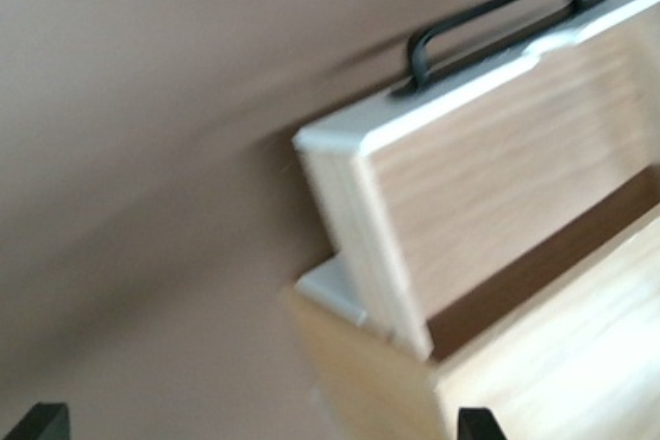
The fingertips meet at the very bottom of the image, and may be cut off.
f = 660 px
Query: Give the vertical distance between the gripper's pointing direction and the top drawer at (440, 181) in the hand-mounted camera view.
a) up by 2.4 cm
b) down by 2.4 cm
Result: a)
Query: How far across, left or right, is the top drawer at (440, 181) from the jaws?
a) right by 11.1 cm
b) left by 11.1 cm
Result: a)
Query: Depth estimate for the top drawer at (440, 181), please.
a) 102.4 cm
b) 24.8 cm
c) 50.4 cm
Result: c)
